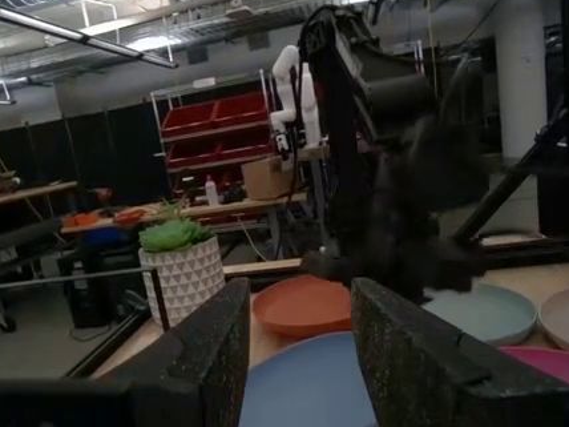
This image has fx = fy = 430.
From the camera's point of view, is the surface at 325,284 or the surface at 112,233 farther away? surface at 112,233
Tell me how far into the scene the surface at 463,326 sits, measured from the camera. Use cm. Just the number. 55.5
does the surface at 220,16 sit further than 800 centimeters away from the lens no
